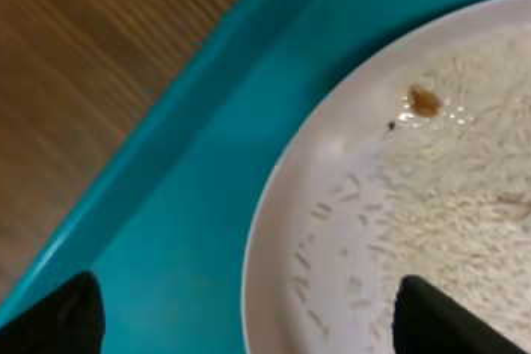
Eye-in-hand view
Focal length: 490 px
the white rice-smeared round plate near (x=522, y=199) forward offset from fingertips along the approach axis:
5.5 centimetres
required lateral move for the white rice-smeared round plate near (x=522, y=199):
right
